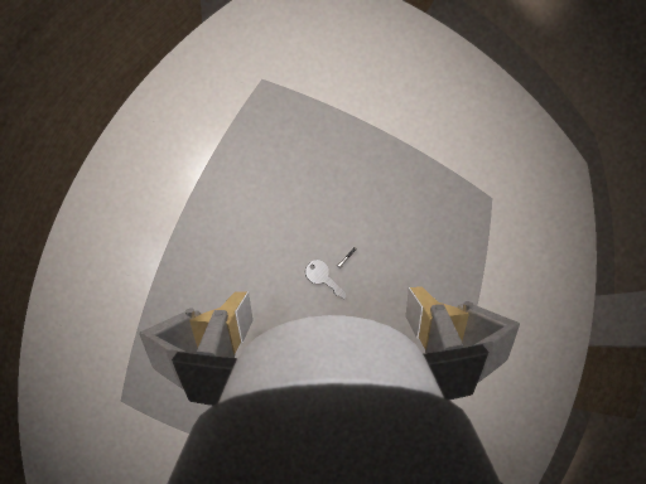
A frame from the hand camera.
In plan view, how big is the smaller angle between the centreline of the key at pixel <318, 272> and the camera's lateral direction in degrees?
33
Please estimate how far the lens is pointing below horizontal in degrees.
73
